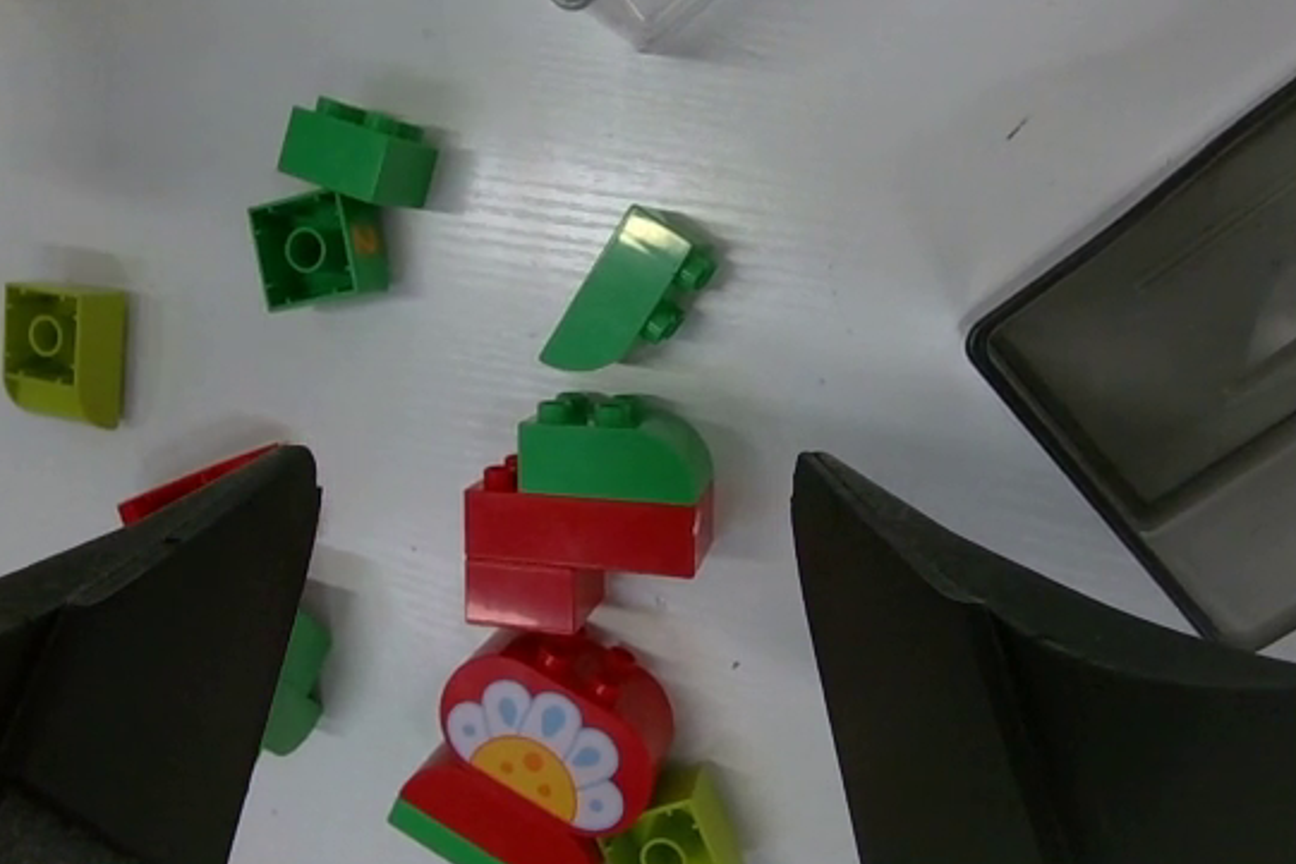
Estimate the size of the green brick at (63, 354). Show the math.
Real size ~ 4.2 cm
Edge pixels: (60, 415), (67, 288)
Apparent size = sqrt((67 - 60)**2 + (415 - 288)**2) = 127 px
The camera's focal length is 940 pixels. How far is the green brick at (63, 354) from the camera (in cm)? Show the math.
Depth = focal length * real size / apparent size = 940 * 4.2 / 127 = 31.1 cm
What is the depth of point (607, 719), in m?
0.250
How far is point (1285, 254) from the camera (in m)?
0.222
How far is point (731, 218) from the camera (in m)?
0.259
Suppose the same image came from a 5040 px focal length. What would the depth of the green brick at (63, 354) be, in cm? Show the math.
Depth = focal length * real size / apparent size = 5040 * 4.2 / 127 = 166.7 cm
